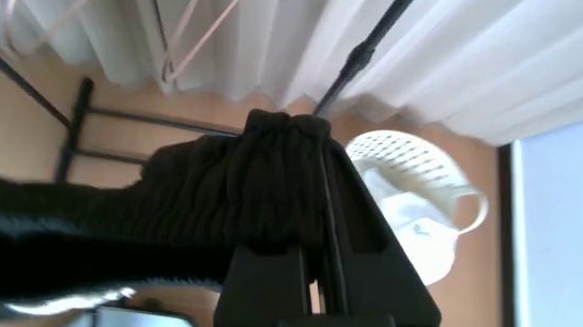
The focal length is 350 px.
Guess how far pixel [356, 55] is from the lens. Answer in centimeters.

Roughly 56.2 centimeters.

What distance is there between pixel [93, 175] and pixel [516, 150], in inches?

Around 65.8 inches.

